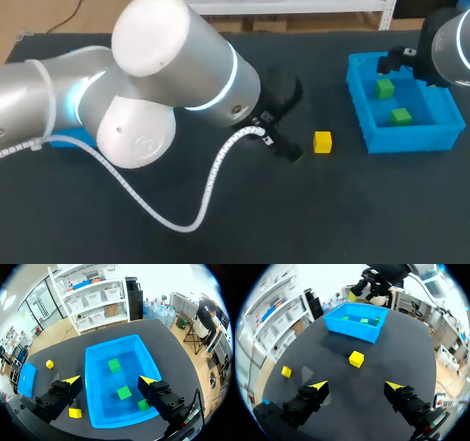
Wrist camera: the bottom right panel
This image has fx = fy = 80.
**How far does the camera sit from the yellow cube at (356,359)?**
0.202 metres.

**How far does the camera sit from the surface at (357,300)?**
2.294 metres.

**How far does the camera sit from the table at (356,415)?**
0.146 metres.

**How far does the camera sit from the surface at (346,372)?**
0.215 metres.

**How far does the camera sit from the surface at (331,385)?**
0.195 metres.

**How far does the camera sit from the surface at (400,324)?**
0.332 metres.

